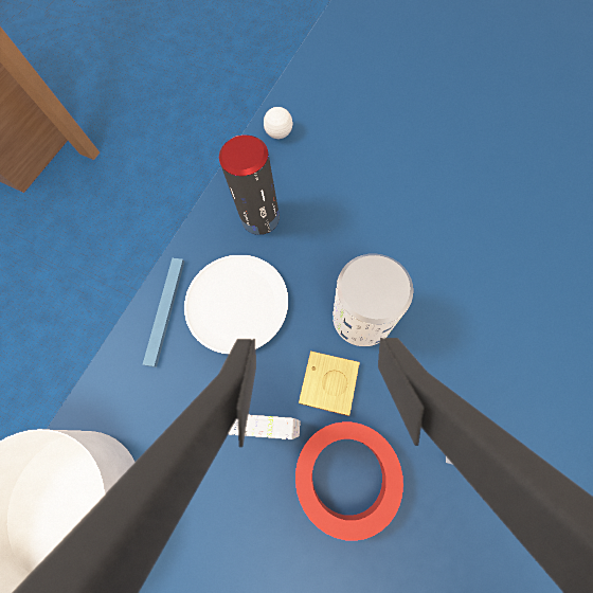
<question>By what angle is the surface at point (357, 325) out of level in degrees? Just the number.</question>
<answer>90</answer>
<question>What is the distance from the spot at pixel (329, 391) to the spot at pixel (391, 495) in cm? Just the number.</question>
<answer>12</answer>
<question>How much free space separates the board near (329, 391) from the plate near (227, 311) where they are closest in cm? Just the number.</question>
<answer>5</answer>
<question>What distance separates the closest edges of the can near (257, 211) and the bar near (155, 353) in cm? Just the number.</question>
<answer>9</answer>
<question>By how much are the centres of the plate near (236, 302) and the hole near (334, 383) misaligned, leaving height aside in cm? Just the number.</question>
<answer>16</answer>
